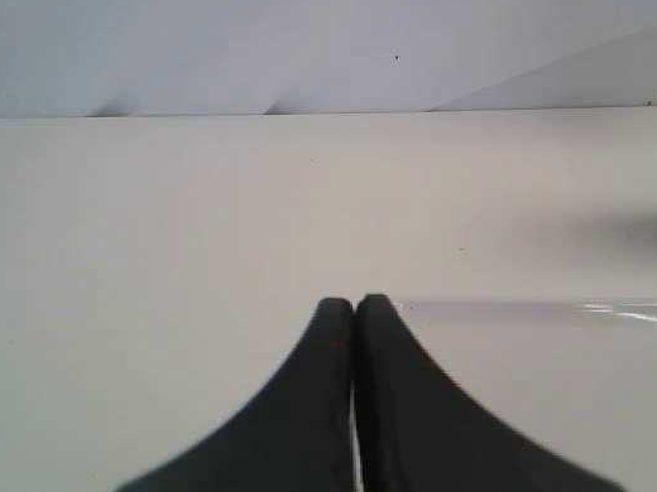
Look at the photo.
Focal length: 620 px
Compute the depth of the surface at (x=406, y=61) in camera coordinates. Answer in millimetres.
660
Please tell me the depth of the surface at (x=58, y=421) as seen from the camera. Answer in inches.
14.5
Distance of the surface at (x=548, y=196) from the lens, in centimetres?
53.4
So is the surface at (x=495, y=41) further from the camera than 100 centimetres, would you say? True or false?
False.
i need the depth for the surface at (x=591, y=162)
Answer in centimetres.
57.7
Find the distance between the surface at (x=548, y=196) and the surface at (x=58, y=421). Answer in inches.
16.0
